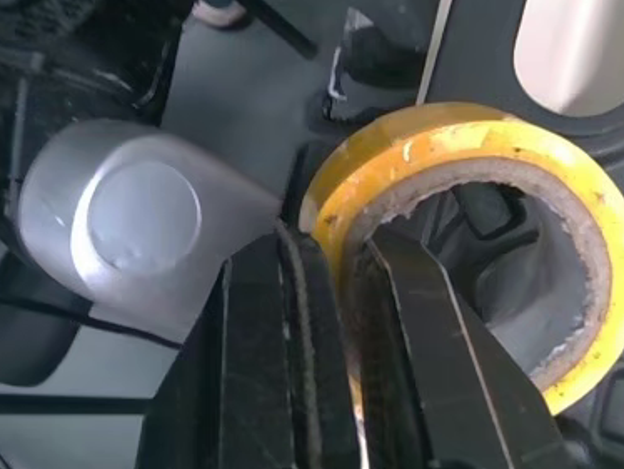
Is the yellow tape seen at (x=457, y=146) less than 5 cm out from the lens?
no
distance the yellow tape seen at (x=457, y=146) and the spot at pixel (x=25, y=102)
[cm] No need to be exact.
27 cm
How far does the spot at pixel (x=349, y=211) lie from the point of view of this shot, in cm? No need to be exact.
9 cm
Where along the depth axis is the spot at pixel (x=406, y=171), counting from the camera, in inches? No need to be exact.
3 in
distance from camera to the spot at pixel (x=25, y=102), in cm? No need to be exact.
30 cm
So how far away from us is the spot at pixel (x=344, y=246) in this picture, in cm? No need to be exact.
9 cm
